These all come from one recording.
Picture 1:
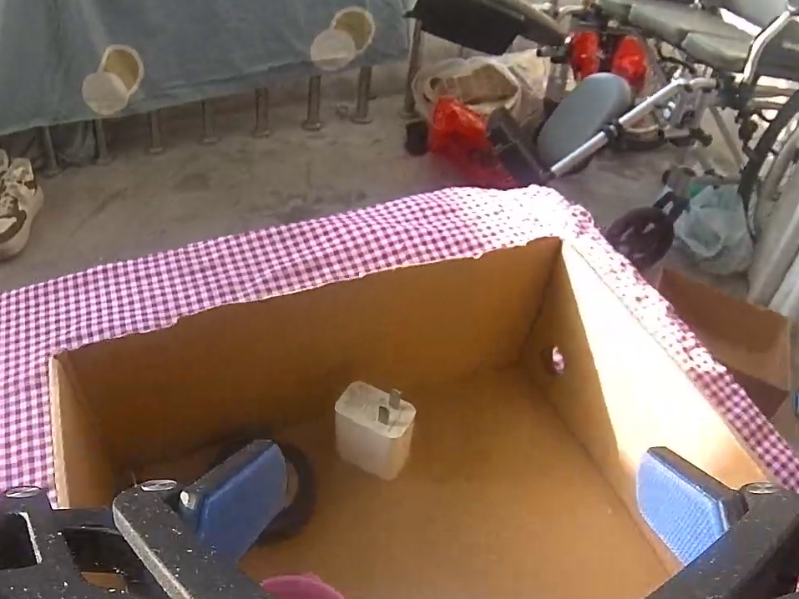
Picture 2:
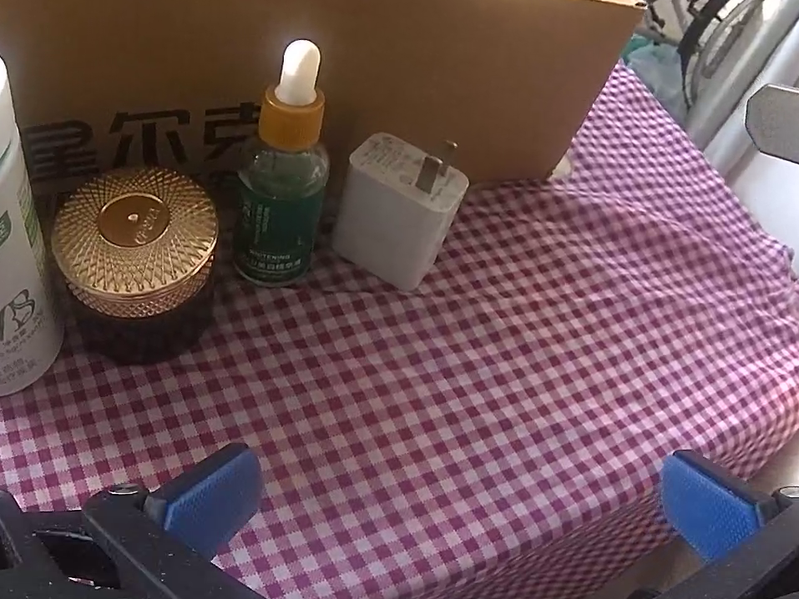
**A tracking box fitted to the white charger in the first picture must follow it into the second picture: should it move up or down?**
Up.

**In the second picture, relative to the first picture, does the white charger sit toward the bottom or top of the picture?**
Top.

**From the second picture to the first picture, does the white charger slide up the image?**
No.

